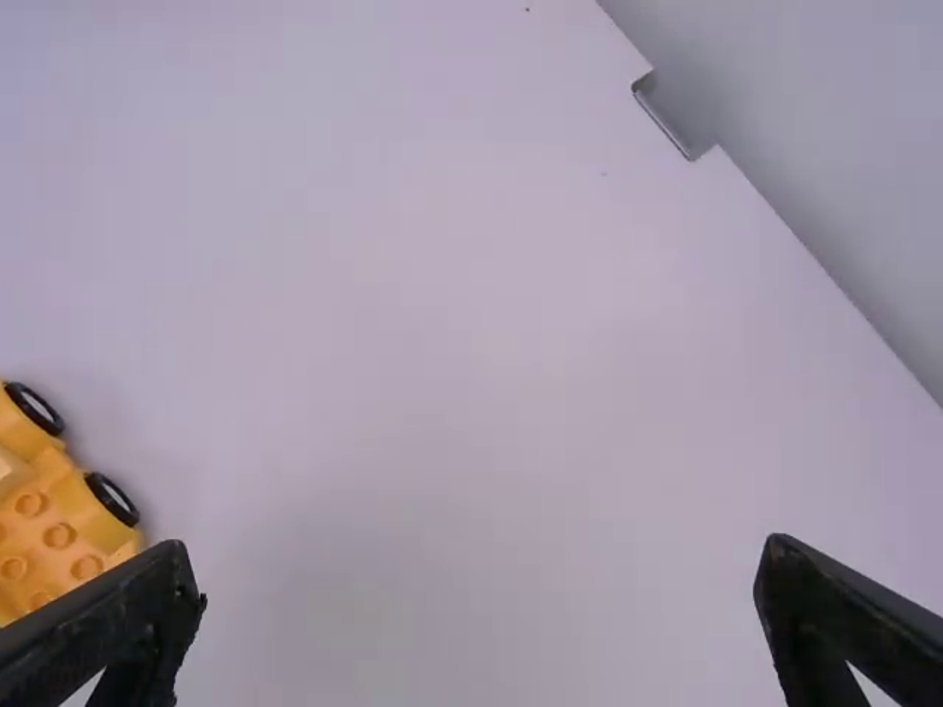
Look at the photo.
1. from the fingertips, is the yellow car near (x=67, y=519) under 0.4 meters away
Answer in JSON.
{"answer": true}
